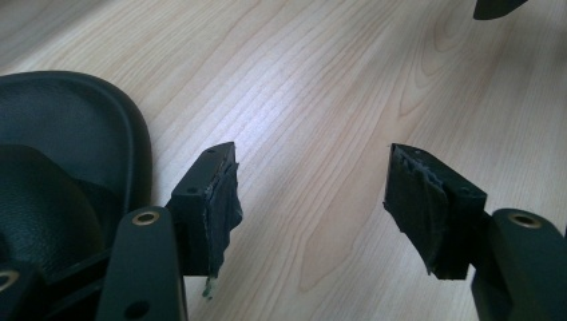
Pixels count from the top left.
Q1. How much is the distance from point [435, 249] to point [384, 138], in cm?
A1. Around 11.7 cm.

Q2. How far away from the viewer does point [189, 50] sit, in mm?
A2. Around 181 mm.

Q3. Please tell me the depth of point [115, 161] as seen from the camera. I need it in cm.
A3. Around 13.0 cm.

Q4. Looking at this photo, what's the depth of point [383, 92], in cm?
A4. Around 19.7 cm.

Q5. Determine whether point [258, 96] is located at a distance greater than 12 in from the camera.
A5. No.

